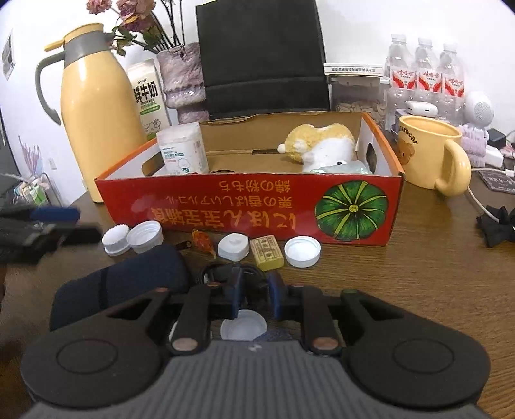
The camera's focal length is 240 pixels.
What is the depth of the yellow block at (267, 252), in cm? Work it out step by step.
Actual span ≈ 2.3 cm
Opposite edges: (253, 257), (280, 249)
Apparent span = sqrt((280 - 253)^2 + (257 - 249)^2) = 28 px
Distance = focal length * actual span / apparent span = 240 * 2.3 / 28 = 19.7 cm
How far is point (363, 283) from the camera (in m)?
0.166
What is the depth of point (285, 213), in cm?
19.8
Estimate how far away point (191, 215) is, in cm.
23.0
